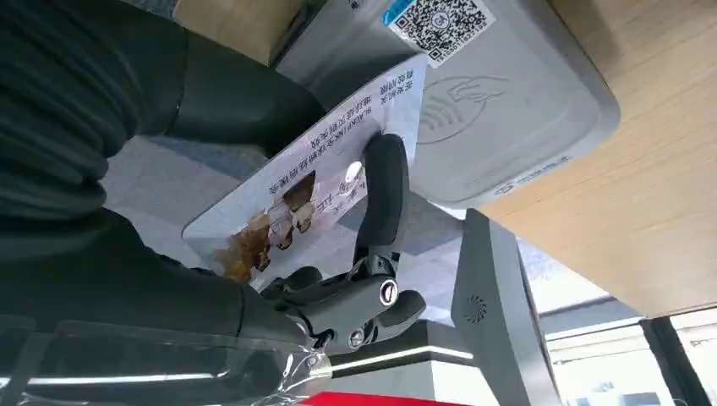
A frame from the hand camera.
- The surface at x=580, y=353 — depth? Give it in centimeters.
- 306.0 centimeters
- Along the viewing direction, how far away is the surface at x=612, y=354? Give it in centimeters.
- 301.3 centimeters
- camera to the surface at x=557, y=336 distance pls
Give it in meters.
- 2.884 meters
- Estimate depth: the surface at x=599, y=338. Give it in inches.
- 114.3 inches
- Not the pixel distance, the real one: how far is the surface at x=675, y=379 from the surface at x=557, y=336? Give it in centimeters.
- 80.0 centimeters
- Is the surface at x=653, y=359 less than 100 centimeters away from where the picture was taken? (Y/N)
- N
